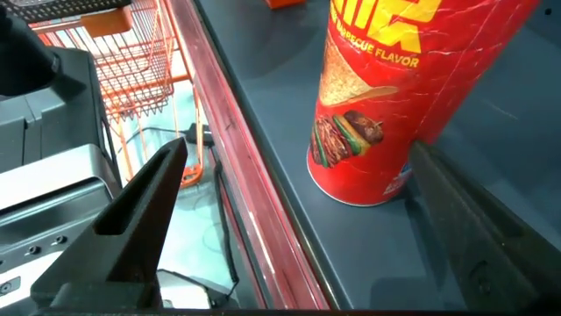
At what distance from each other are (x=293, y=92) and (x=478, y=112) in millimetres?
164

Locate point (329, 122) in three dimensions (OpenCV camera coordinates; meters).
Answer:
(0.026, -0.017, 0.148)

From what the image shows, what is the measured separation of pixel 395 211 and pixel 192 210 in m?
1.254

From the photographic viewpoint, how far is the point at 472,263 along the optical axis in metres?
0.081

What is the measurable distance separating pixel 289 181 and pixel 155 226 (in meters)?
0.127

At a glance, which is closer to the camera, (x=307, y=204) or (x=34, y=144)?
(x=307, y=204)

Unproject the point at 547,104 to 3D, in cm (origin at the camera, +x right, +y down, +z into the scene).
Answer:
(24.3, -4.6, 25.6)

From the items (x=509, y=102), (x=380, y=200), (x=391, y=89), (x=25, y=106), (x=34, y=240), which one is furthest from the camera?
(x=25, y=106)

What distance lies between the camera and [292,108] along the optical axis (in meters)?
0.255

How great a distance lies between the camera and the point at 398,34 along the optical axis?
0.308 feet

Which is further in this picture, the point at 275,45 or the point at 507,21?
the point at 275,45

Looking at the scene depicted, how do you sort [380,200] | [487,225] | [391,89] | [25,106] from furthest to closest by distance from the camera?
[25,106]
[380,200]
[391,89]
[487,225]

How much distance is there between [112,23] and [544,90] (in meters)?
0.675

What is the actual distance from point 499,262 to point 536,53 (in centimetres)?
32.4

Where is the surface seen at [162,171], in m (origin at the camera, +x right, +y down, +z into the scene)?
(-0.040, 0.006, 0.098)

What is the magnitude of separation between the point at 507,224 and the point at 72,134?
1.459 ft

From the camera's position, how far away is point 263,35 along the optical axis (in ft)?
1.047

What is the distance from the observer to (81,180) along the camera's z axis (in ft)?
1.078

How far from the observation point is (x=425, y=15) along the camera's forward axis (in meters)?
0.086

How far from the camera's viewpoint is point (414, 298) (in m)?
0.166

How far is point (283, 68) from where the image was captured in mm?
287

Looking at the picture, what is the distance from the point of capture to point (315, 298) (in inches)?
6.40

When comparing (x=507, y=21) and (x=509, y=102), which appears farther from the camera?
(x=509, y=102)
